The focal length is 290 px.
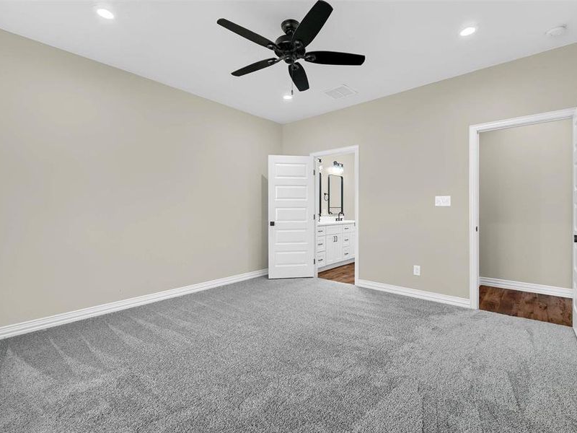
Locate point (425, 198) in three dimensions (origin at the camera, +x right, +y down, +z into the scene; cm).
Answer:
(174, -23, 373)

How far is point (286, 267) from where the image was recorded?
15.8ft

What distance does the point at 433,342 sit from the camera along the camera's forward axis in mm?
2479

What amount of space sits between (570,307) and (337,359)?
3.17 meters

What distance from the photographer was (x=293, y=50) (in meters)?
2.33

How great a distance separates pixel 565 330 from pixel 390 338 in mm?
1649

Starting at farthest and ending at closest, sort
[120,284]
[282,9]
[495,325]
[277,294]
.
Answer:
[277,294], [120,284], [495,325], [282,9]

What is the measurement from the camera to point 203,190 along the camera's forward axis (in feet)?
13.7

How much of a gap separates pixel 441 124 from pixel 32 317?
15.8 feet

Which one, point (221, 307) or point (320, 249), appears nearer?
point (221, 307)

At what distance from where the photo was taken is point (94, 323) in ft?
9.62

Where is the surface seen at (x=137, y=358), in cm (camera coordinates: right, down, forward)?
(-116, 109, 225)

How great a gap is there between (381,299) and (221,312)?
6.40ft

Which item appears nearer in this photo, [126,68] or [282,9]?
[282,9]

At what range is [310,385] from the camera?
188 cm

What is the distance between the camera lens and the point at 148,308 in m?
3.39

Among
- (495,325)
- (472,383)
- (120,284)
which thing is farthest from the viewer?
(120,284)

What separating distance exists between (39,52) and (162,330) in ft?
9.45

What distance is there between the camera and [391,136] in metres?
4.03

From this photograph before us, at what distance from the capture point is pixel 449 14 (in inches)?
94.4

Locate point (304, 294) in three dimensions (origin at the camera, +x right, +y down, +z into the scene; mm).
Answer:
(216, 1041, 3910)

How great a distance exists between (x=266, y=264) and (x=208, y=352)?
9.22ft

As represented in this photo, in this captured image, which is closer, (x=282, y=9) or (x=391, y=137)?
(x=282, y=9)
